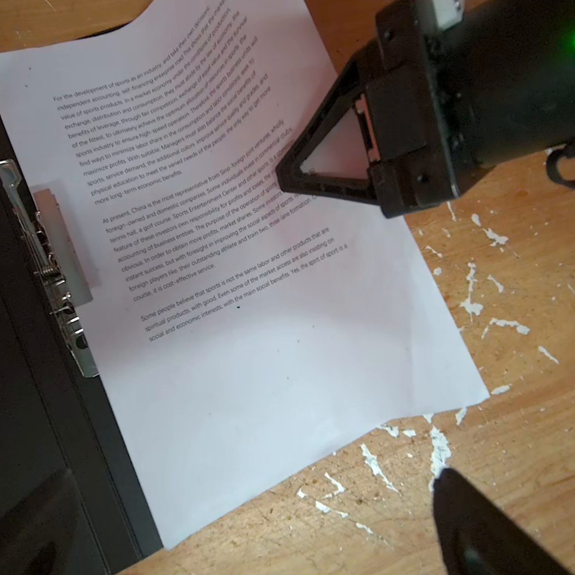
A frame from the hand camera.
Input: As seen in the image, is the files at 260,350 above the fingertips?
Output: Yes.
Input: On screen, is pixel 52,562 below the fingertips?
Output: Yes.
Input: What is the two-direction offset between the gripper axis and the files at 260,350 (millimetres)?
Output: It's 9 mm to the right and 59 mm down in the gripper's frame.
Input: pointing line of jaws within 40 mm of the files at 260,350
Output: No.
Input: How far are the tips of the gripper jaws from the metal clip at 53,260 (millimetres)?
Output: It's 197 mm.
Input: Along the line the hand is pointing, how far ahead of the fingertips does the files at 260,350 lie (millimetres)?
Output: Approximately 137 mm.
